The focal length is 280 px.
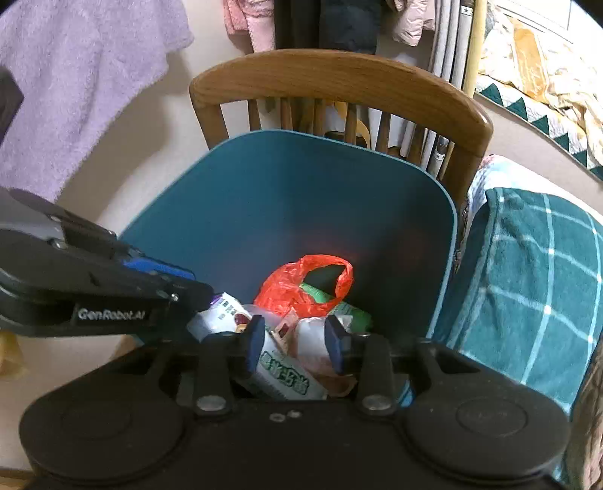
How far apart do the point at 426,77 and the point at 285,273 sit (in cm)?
32.8

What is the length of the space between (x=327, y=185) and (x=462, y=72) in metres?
1.001

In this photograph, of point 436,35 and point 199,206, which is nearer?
point 199,206

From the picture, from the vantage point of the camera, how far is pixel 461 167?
0.305 meters

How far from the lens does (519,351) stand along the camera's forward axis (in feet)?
0.794

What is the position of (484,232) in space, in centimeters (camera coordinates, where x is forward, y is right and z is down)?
(39.7, 31.8, -3.9)

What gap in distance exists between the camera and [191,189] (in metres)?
0.236

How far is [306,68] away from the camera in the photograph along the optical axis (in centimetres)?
33.0

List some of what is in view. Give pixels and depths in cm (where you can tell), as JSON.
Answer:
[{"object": "crumpled white tissue", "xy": [313, 339]}, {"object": "purple robe", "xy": [75, 75]}, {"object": "teal bin", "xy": [286, 189], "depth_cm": 30.7}, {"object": "red plastic bag", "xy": [302, 287], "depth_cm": 40.5}, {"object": "teal checked blanket", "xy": [535, 271], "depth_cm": 27.6}]

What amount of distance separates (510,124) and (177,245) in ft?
4.593

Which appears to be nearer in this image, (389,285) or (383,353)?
(383,353)

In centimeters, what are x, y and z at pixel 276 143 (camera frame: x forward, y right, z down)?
(26.5, -2.2, -11.3)

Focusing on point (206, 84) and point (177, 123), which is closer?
point (206, 84)

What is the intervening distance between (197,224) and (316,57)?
10.96 inches

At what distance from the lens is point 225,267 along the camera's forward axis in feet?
1.079

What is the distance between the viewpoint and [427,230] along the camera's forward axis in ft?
0.709

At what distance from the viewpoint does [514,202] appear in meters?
0.367

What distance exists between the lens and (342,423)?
0.050 m
